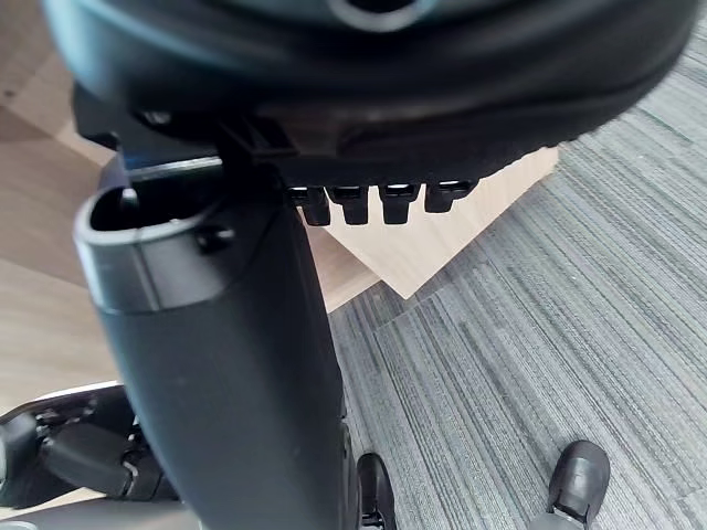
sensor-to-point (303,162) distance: 6.1 centimetres
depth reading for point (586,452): 50.7 centimetres
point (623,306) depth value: 56.2 centimetres
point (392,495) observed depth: 64.0 centimetres
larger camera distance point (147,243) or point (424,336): Point (424,336)
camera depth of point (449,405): 64.8 centimetres
